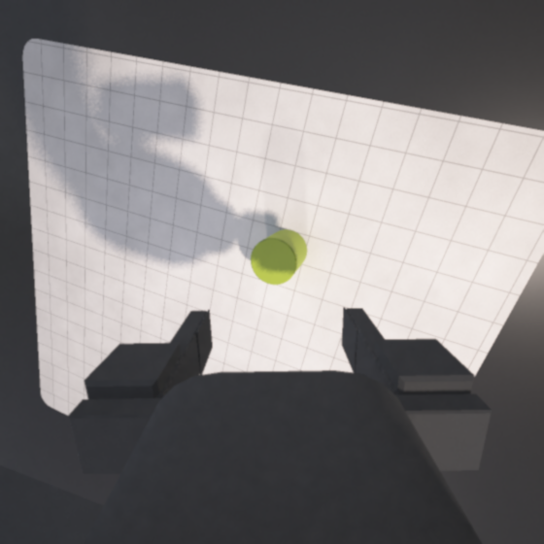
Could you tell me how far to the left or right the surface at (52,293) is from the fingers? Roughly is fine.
Left 24cm.
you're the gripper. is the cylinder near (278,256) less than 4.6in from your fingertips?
Yes.
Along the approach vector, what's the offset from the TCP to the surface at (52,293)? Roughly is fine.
About 19cm.
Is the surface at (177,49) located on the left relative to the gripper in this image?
Yes.
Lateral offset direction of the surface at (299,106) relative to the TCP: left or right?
Right.
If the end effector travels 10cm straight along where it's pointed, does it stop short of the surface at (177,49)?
Yes.
